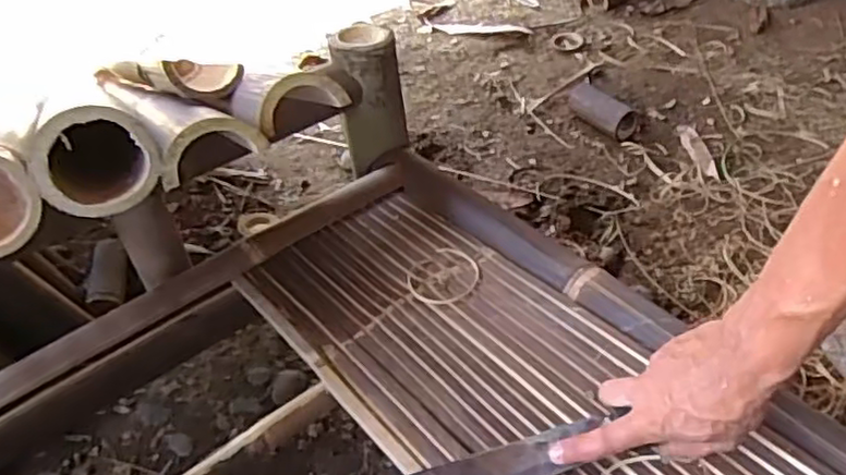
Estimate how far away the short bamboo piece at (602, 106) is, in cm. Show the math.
Endpoints: (569, 90), (635, 132)
Real size ~ 16.6 cm
Size in the image = sqrt((635 - 569)**2 + (132 - 90)**2) = 78 px
Focal length ~ 720 px
Distance = focal length * real size / size in the image = 720 * 16.6 / 78 = 153.2 cm
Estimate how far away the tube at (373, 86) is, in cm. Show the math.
Endpoints: (358, 23), (385, 165)
Real size ~ 17.9 cm
Size in the image = sqrt((385 - 358)**2 + (165 - 23)**2) = 145 px
Distance = focal length * real size / size in the image = 720 * 17.9 / 145 = 88.9 cm
